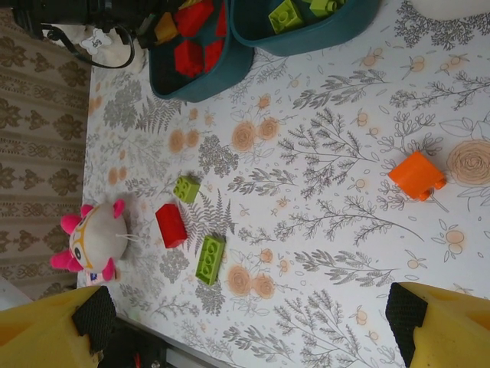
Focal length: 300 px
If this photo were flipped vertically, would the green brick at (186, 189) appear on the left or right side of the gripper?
left
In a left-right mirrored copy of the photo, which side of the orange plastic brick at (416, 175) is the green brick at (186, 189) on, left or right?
right
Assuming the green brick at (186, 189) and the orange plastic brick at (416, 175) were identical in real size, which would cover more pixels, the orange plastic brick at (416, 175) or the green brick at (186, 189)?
the orange plastic brick
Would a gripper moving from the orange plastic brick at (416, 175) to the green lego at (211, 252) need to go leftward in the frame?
yes
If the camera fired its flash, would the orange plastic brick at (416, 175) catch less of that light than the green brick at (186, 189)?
no
